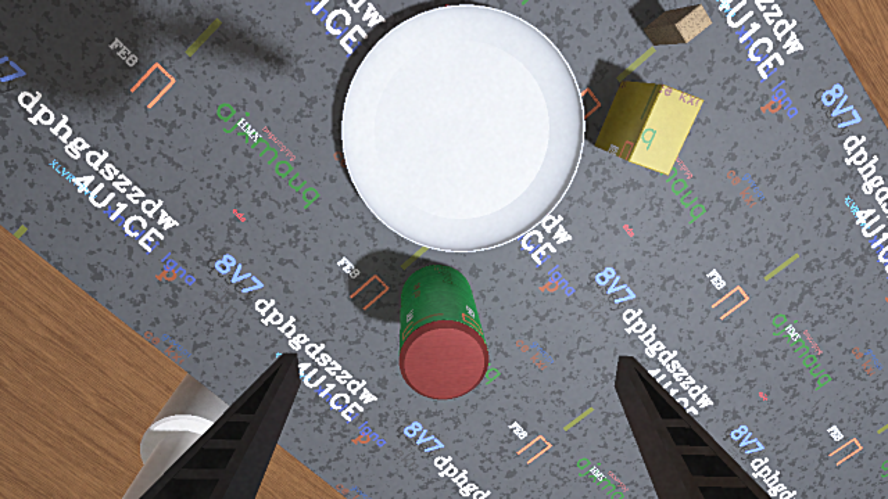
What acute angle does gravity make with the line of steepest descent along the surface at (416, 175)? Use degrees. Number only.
90
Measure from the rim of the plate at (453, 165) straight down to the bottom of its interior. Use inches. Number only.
0.8
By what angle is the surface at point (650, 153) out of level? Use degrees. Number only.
0
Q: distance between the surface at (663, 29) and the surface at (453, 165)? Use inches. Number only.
7.6
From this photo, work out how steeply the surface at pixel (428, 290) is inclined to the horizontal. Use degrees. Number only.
90
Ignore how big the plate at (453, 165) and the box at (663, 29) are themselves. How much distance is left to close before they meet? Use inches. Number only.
2.8
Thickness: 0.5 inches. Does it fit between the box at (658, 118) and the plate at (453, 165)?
yes
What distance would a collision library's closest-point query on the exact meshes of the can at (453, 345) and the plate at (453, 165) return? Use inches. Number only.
0.8
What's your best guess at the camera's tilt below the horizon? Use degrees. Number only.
71
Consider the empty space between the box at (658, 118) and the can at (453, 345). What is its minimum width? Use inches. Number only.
6.4
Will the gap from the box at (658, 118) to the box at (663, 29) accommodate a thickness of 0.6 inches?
yes
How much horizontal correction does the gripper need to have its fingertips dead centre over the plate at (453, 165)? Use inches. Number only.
1.5
